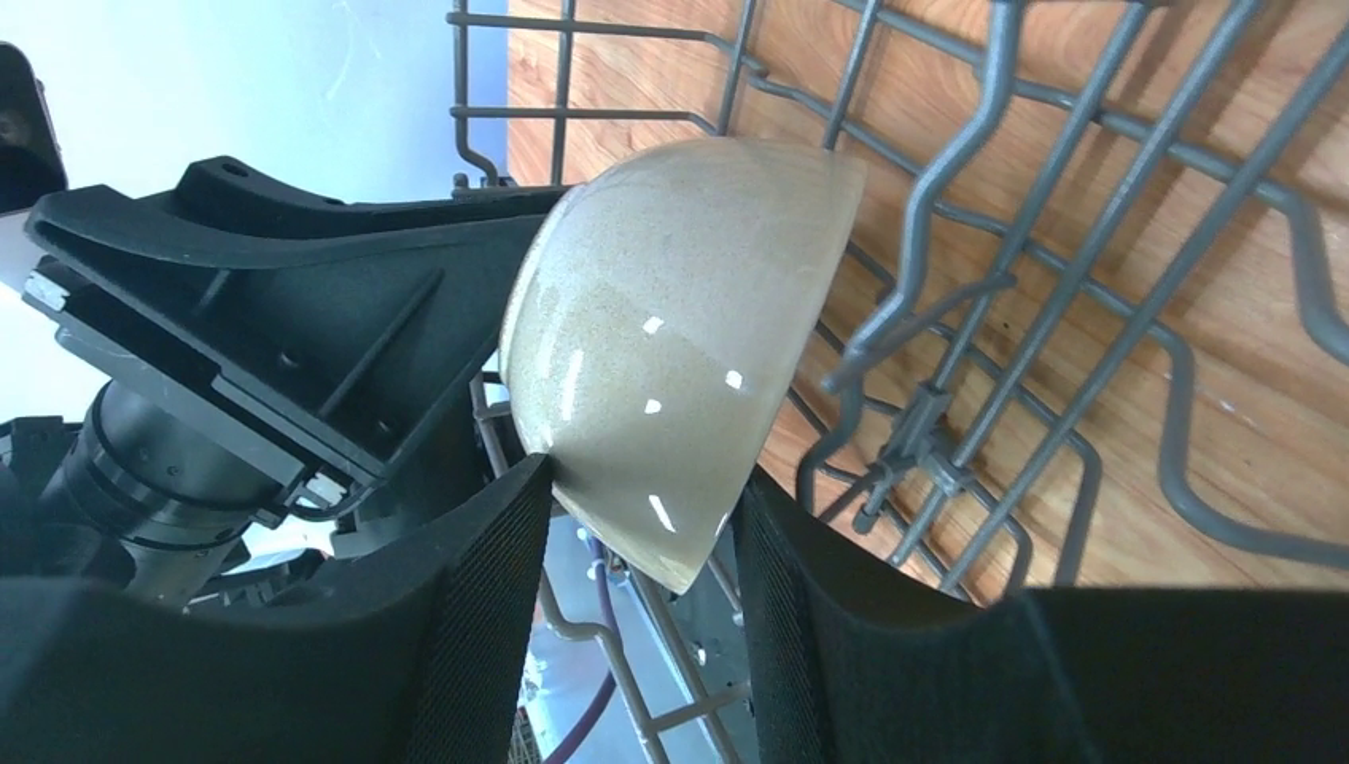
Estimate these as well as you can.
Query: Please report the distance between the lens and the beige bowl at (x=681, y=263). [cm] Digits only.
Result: 12.7
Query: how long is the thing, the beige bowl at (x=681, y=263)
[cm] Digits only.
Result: 8.7
